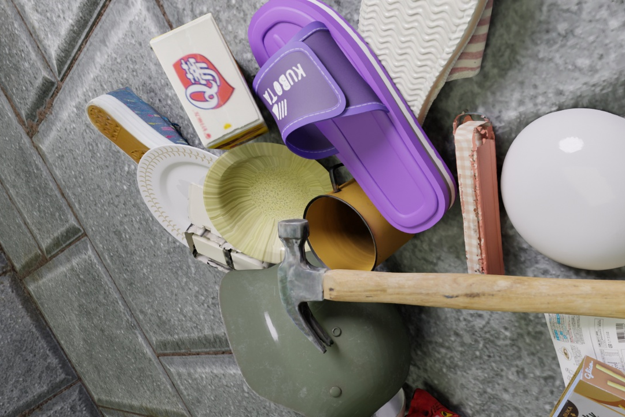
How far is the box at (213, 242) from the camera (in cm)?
78.8
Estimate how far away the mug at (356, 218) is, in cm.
58.9
